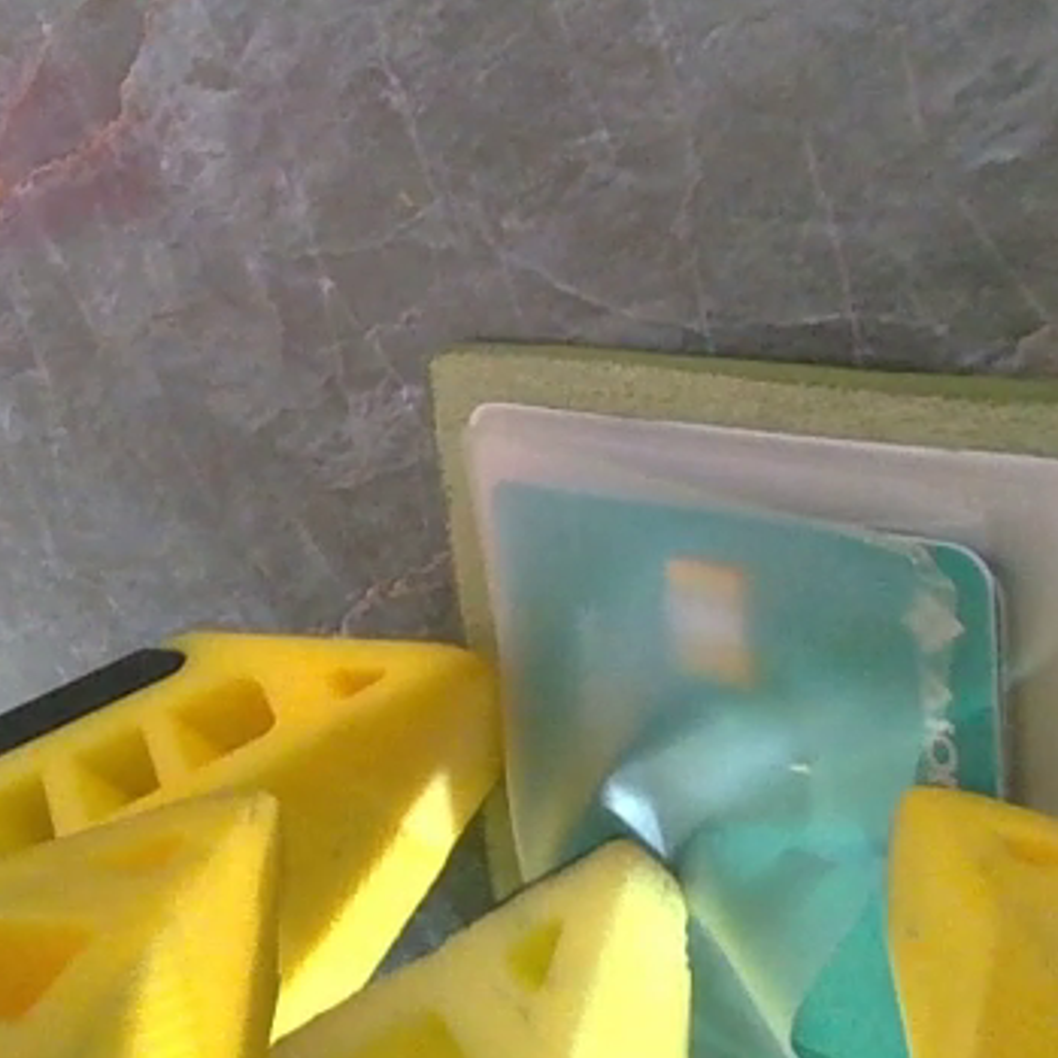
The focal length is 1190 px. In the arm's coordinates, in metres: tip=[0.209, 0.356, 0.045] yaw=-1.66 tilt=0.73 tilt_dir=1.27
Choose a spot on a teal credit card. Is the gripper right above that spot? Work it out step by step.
Teal credit card: at (732, 680)
Going straight down, the gripper lands at: (733, 735)
Offset right in the image ~ -0.001 m
Offset up in the image ~ 0.005 m
Image right, in the arm's axes = (cos(yaw), sin(yaw)) = (cos(-1.66), sin(-1.66)) = (-0.089, -0.996)
Image up, in the arm's axes = (-sin(yaw), cos(yaw)) = (0.996, -0.089)
Move = offset right * image right + offset up * image up = -0.001 * (-0.089, -0.996) + 0.005 * (0.996, -0.089) = (0.005, 0.001) m
New position = tip + move = (0.209, 0.356) + (0.005, 0.001) = (0.214, 0.357) m
Length of the move = sqrt(0.005**2 + 0.001**2) = 0.005 m
Lined up (within 0.02 m)? 0.005 < 0.02, so yes
